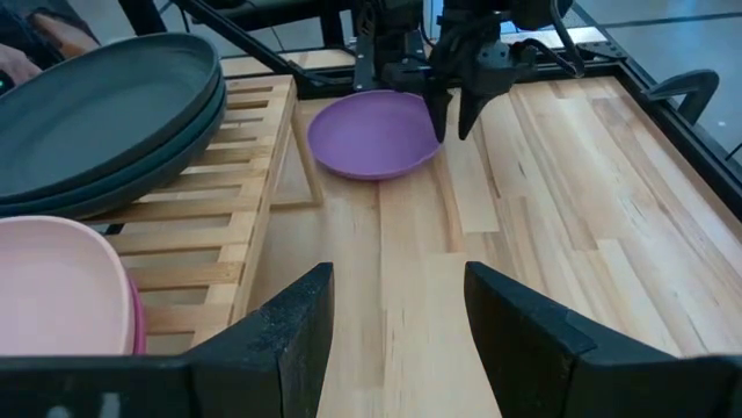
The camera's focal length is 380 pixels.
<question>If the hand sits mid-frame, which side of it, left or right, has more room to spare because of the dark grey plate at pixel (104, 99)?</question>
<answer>Right.</answer>
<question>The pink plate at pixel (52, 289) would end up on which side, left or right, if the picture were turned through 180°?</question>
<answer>Right.</answer>
